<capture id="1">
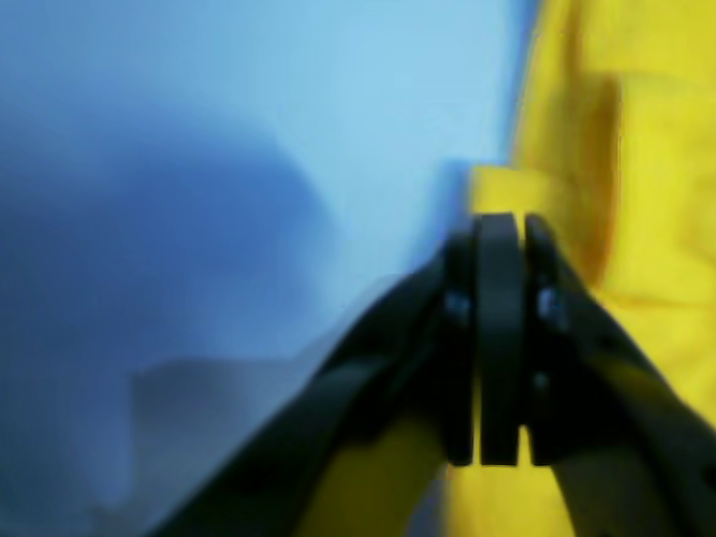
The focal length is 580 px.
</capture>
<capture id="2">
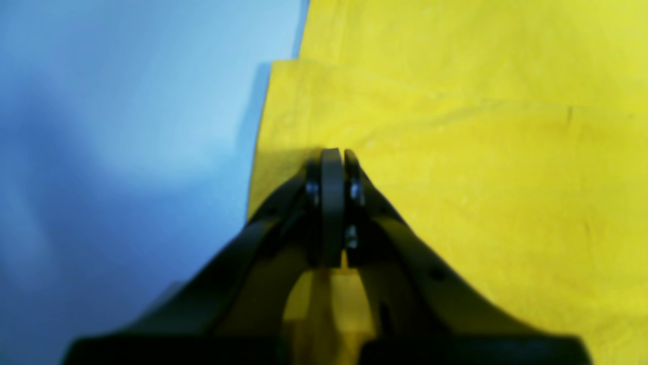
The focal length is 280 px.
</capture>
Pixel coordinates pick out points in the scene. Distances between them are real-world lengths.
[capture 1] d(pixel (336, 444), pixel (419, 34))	128 mm
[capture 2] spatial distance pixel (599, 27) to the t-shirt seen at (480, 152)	95 mm
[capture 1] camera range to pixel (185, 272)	183 mm
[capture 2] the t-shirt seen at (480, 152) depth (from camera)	135 mm
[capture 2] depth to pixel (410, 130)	135 mm
